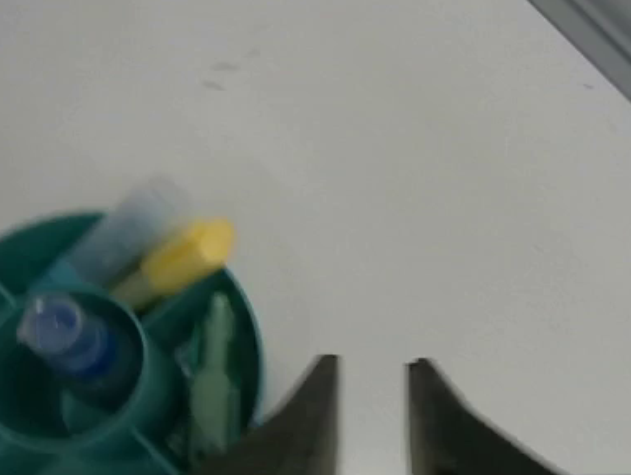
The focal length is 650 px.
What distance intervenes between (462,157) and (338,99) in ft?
0.297

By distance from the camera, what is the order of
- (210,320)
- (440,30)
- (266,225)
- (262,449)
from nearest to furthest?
(262,449) → (210,320) → (266,225) → (440,30)

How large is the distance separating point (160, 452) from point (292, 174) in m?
0.203

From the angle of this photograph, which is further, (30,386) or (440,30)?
(440,30)

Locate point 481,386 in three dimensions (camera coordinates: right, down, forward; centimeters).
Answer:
(9.7, 8.7, 36.7)

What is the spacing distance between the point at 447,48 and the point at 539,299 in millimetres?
190

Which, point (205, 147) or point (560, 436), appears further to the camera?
point (205, 147)

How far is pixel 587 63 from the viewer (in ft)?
1.505

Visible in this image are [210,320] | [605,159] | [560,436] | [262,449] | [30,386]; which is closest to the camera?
[262,449]

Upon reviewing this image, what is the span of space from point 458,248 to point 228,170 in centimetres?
15.2

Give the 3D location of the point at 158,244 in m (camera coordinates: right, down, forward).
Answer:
(-0.066, 0.004, 0.287)

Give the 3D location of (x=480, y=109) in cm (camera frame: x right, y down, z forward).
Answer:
(11.3, -8.7, 43.9)

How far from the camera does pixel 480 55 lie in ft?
1.499

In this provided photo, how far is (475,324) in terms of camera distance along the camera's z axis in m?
0.381

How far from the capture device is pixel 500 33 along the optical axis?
1.525 ft

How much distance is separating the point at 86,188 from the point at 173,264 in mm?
157

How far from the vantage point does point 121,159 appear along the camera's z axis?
415 mm

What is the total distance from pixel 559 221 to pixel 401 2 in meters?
0.195

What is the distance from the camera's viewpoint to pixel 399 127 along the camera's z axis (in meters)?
0.431

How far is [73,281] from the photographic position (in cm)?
31.4

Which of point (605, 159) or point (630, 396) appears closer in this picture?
point (630, 396)

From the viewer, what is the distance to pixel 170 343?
290mm

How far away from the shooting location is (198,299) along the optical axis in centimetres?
29.2
